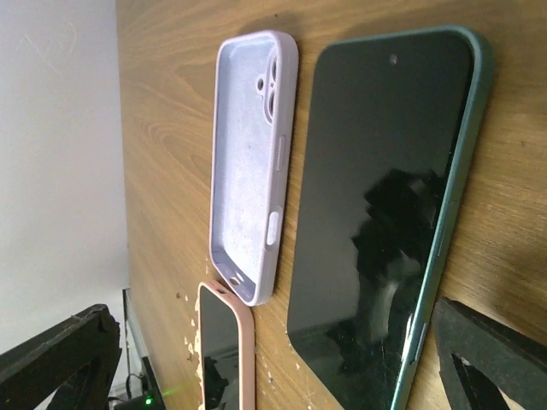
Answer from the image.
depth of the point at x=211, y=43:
24 centimeters
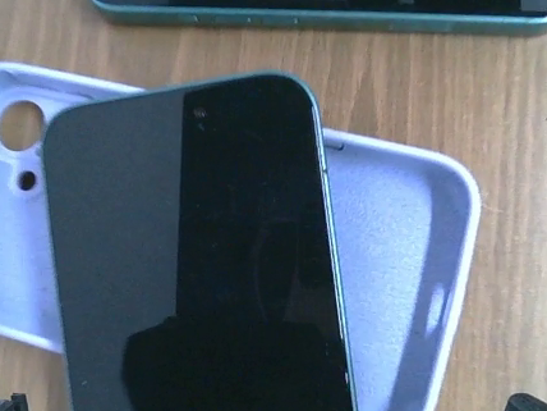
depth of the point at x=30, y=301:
14 centimeters
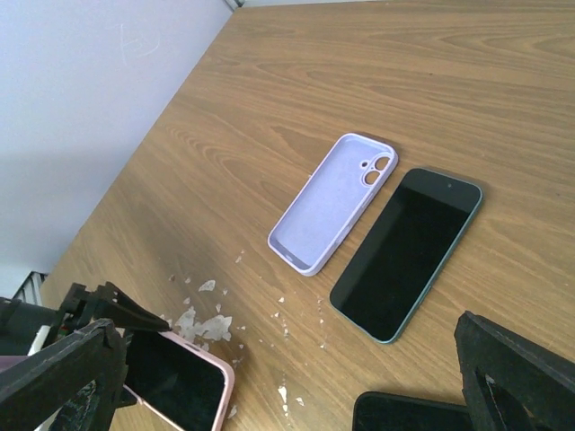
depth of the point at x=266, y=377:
32 centimeters
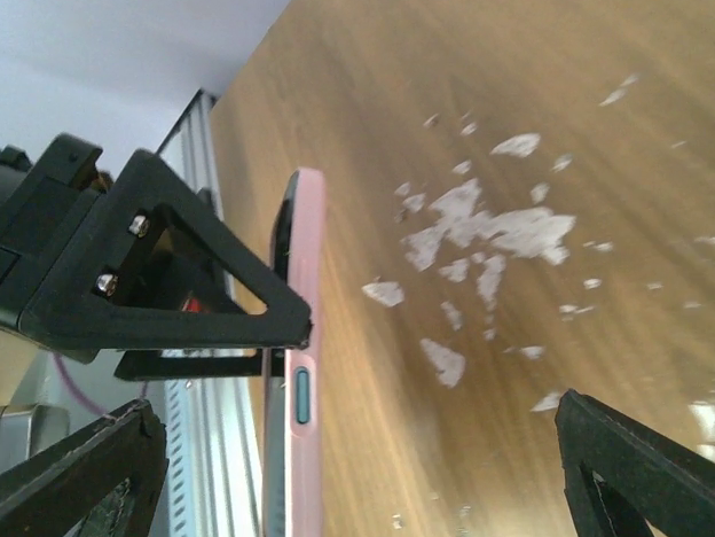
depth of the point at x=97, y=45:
58 centimeters
